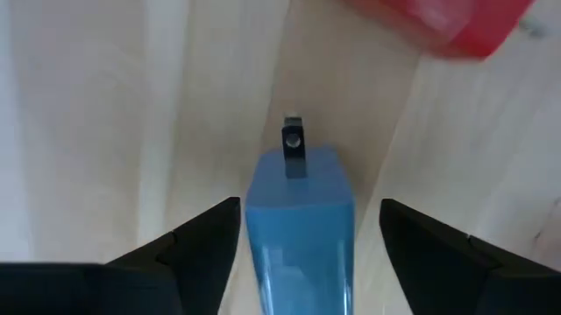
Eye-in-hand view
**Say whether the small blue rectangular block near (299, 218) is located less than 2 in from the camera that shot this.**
no

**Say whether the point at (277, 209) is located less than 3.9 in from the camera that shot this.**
yes

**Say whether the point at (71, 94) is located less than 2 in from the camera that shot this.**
no

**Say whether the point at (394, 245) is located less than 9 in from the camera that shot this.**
yes

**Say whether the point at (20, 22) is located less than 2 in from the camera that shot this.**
no

